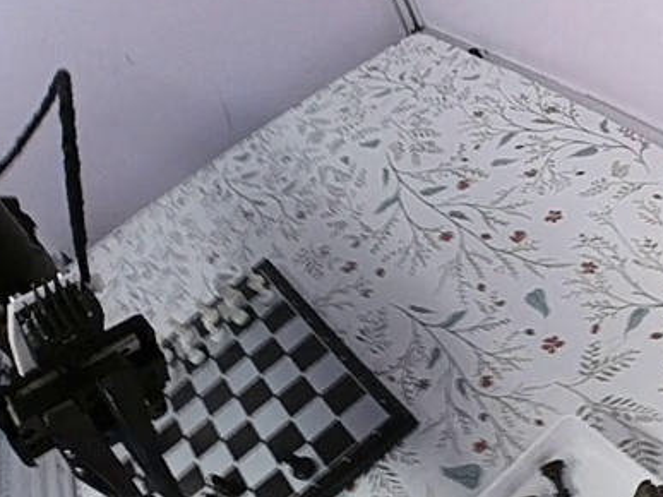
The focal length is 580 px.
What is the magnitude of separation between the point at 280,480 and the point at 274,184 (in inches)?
17.00

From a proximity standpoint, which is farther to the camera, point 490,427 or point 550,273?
point 550,273

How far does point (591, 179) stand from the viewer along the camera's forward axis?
1.743ft

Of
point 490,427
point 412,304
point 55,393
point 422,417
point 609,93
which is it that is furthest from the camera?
point 609,93

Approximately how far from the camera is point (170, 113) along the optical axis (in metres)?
0.909

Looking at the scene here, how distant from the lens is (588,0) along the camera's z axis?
1.739 ft

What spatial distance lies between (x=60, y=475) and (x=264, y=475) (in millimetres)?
292

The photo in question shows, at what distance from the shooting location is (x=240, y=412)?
20.18 inches

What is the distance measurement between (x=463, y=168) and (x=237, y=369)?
32.0cm

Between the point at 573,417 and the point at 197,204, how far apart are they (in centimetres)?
61.0

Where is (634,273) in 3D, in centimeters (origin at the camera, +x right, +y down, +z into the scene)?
(25.1, 2.2, 44.0)

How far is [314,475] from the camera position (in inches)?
17.12

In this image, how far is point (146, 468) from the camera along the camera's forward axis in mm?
266

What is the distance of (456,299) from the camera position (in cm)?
51.2

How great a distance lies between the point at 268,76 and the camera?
93.7 cm

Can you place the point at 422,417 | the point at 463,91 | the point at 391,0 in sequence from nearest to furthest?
the point at 422,417 → the point at 463,91 → the point at 391,0

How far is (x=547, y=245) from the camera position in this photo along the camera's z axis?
1.652ft

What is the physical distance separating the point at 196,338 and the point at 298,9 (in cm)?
56.9

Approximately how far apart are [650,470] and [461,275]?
0.250 m

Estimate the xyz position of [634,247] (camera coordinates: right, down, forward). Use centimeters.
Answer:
(26.0, 0.0, 45.6)

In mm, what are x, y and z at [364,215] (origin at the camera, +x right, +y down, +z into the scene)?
(36, -37, 651)

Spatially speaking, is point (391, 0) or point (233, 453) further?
point (391, 0)

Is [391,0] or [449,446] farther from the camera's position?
[391,0]
